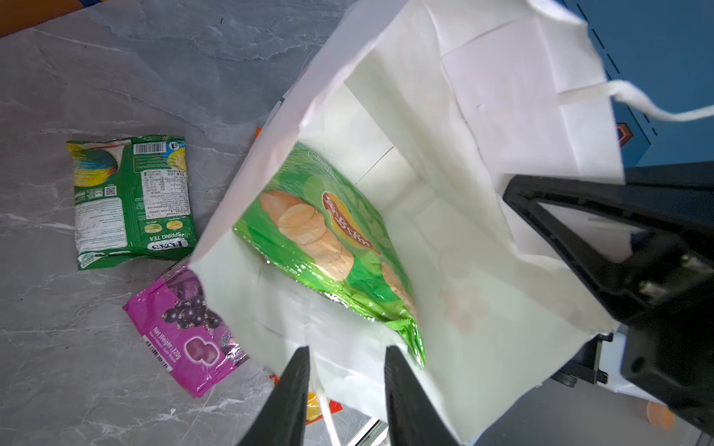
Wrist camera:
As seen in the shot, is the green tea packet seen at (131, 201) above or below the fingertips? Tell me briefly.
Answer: In the shot, the green tea packet seen at (131, 201) is above the fingertips.
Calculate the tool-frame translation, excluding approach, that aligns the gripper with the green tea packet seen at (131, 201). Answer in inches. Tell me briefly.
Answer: Move the gripper 10.6 in left and 1.4 in down.
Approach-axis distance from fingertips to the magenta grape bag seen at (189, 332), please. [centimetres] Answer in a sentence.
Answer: The forward distance from the fingertips along the approach axis to the magenta grape bag seen at (189, 332) is 14.4 cm.
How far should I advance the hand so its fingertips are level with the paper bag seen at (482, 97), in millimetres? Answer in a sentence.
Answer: The remaining forward travel before the fingers are even with the paper bag seen at (482, 97) is 65 mm.
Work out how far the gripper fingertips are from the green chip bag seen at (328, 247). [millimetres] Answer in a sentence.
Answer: Measured from the fingertips, the green chip bag seen at (328, 247) is 82 mm away.
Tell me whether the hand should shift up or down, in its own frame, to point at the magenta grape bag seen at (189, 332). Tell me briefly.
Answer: You'd move down.
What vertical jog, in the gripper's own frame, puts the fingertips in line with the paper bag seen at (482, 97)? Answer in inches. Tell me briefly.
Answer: Move the gripper 3.3 in up.
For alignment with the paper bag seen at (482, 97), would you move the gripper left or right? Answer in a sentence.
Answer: To center on the paper bag seen at (482, 97), the arm must translate right.
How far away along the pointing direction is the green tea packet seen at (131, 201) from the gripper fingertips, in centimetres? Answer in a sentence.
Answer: The remaining forward travel before the fingers are even with the green tea packet seen at (131, 201) is 23.2 cm.
